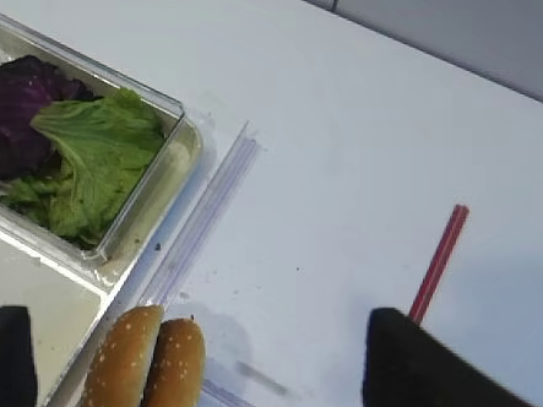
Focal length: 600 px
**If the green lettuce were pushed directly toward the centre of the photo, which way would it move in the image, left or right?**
right

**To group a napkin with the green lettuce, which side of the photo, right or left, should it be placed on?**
left

